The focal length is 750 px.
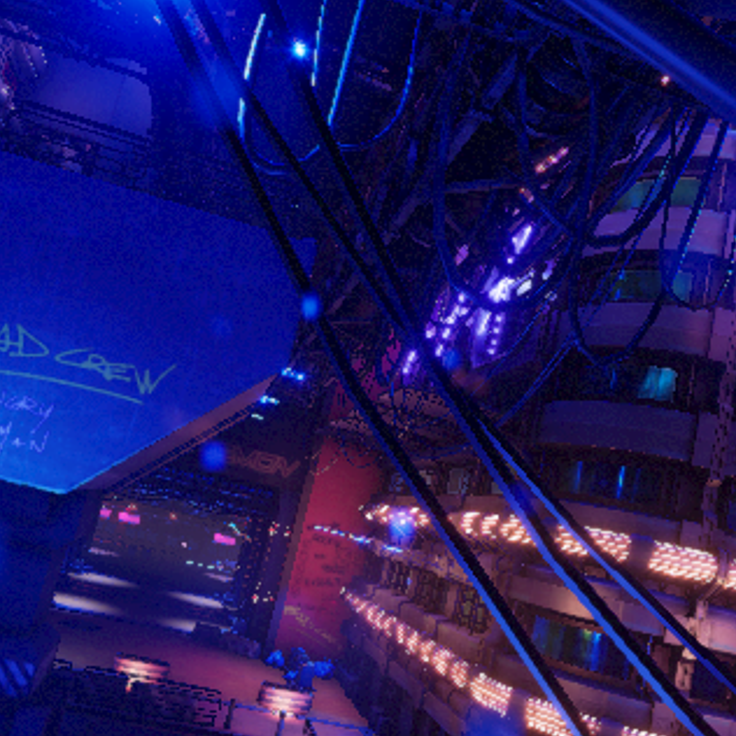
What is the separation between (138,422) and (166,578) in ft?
180

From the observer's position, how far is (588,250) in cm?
2373

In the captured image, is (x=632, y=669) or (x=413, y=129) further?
(x=632, y=669)

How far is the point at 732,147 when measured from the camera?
22360 mm

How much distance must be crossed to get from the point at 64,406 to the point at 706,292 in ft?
58.1

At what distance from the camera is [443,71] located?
1524 centimetres

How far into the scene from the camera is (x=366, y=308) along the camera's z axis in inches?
851

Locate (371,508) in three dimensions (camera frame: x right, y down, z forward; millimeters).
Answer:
(114, 7514, 38961)

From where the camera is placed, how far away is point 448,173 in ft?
44.0

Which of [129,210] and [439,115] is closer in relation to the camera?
[439,115]

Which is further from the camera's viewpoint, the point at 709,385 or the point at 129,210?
the point at 709,385

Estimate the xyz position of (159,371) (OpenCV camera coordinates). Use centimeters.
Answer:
(-411, 10, 1452)

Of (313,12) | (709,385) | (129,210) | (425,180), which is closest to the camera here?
(425,180)

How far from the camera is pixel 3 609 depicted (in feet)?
52.5

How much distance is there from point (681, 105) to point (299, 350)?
21.7 m

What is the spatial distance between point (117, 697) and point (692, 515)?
20.3 metres

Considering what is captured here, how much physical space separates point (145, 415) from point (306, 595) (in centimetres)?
2874

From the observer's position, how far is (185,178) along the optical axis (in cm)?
3400

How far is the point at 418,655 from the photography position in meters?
26.4

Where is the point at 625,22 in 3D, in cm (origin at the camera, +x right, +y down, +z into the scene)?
(58, -78, 175)

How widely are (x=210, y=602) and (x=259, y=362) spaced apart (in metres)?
46.7

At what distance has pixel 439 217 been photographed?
21.3 ft

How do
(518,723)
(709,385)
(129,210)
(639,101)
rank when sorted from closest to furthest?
(639,101) → (129,210) → (518,723) → (709,385)
